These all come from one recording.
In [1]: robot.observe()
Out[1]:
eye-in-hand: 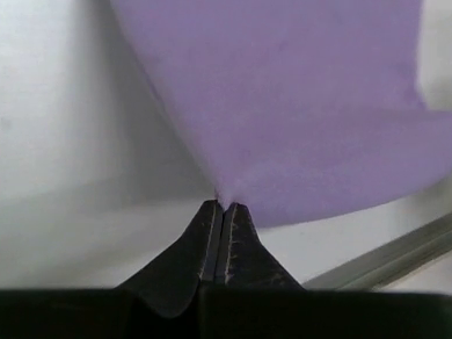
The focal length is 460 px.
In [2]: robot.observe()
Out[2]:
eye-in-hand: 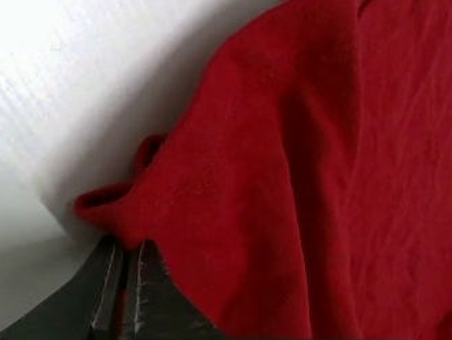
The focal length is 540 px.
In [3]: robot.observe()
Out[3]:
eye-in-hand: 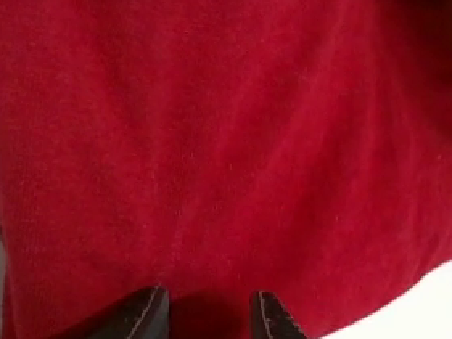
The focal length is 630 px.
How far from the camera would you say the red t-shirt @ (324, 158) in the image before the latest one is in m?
0.198

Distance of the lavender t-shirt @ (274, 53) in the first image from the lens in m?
0.252

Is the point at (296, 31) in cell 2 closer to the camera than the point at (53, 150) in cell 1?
Yes

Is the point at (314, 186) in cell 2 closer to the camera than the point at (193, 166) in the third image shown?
No

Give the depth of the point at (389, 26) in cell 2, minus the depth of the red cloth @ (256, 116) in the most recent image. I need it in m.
0.085

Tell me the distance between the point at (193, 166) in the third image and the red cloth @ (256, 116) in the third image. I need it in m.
0.023

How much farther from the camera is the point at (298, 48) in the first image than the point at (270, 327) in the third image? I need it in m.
0.149

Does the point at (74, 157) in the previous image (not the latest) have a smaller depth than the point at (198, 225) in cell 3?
Yes

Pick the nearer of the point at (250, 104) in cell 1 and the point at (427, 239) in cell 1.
point at (250, 104) in cell 1

